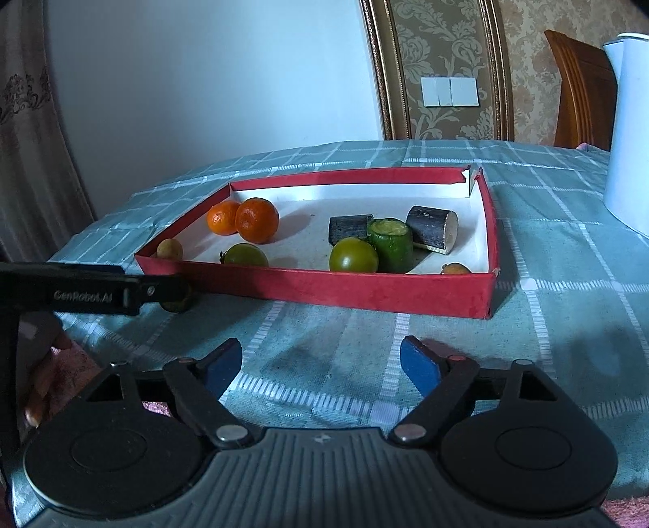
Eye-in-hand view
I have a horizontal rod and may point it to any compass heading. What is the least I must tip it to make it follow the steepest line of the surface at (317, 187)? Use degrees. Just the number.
69
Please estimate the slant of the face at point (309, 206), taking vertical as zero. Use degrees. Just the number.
87
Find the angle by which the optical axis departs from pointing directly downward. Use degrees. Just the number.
57
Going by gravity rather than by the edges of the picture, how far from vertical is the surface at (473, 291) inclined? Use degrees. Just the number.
2
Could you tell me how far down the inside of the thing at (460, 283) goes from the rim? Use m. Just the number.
0.032
